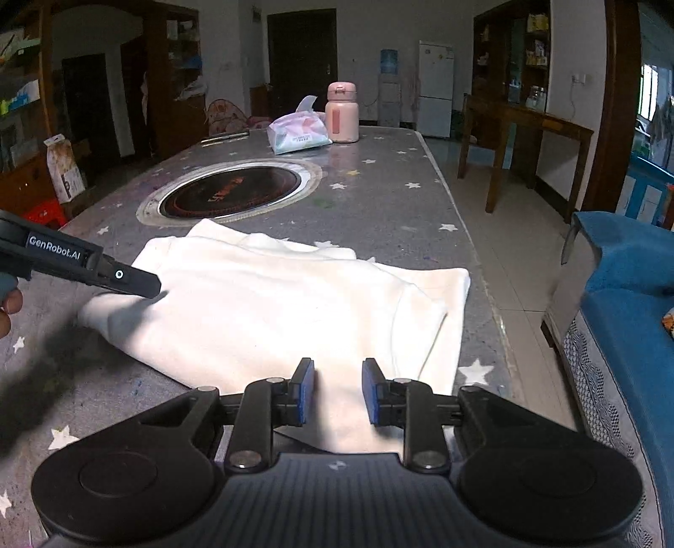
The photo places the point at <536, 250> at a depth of 5 feet.
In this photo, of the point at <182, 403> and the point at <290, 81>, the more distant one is the point at <290, 81>.
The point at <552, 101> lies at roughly 6 feet from the camera.
